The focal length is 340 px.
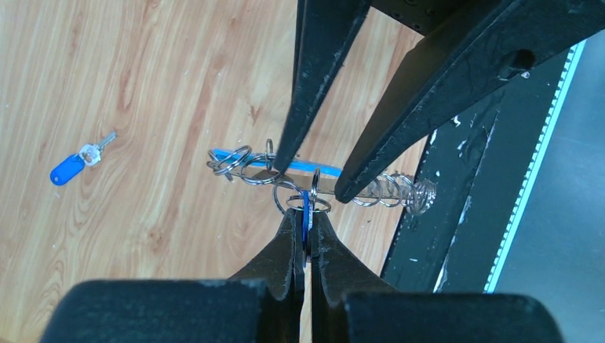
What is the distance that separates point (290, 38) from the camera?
40.1 cm

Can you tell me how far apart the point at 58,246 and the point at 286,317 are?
1.627 feet

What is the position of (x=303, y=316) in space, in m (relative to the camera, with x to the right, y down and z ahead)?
(0.000, 0.022, 0.050)

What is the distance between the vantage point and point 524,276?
1.279ft

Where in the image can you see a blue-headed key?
[307, 206]

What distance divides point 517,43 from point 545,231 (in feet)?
1.296

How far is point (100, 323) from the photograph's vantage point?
1.20 inches

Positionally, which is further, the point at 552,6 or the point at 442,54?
the point at 442,54

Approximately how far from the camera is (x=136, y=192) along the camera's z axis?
41.9 cm

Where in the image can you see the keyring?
[245, 165]

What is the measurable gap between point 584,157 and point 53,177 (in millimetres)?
636

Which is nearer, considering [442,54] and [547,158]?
[442,54]

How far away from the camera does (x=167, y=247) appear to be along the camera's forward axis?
419 millimetres

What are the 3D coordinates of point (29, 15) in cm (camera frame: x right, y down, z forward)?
(-33.3, -19.0, 42.0)

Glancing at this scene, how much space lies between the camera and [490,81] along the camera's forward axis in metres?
0.093

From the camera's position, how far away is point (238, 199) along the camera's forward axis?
412 millimetres

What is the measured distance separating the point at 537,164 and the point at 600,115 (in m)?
0.090

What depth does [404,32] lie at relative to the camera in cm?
39.3

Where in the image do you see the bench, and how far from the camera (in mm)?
[129,78], 415 mm

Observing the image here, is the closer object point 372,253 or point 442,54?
point 442,54
